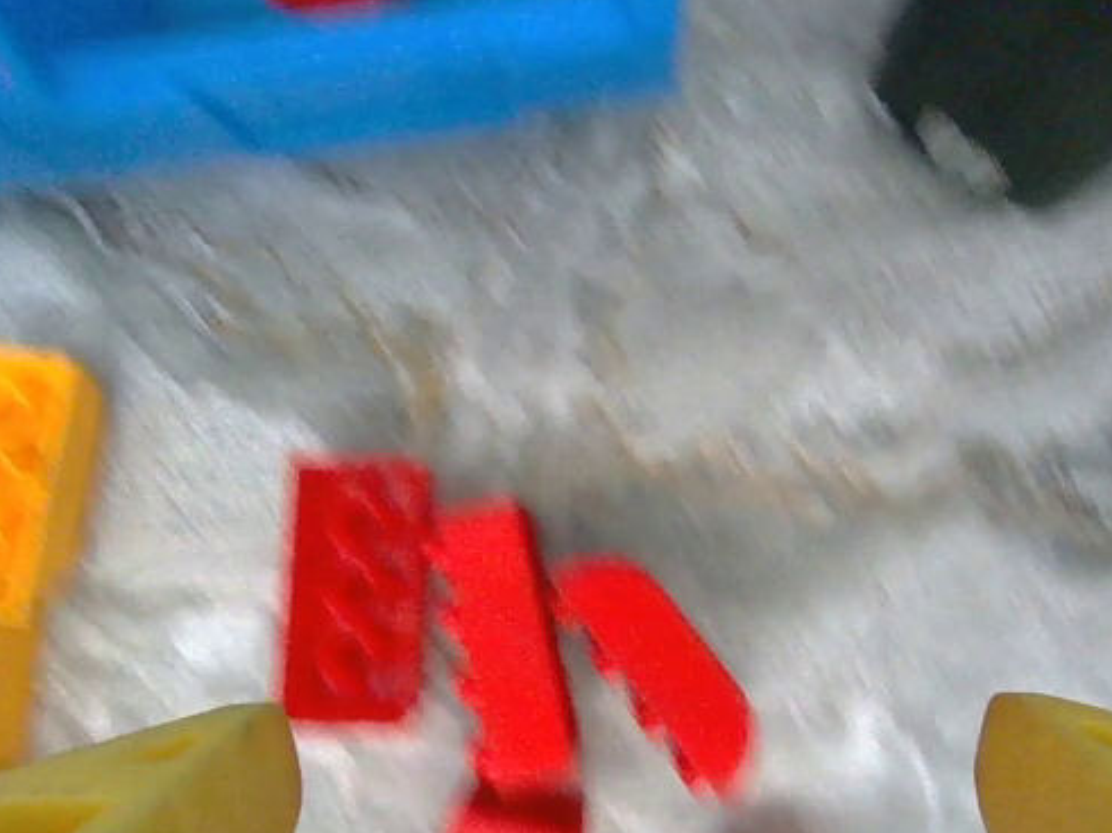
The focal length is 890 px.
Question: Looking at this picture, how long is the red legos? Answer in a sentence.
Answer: I make the red legos about 6.6 cm.

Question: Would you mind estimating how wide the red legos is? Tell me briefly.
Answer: Just about 2.2 cm.

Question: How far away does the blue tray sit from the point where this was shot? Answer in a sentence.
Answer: It's roughly 19.9 cm from the lens.

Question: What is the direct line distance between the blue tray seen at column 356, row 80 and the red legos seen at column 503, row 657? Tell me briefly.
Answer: Looks like 13.5 cm.

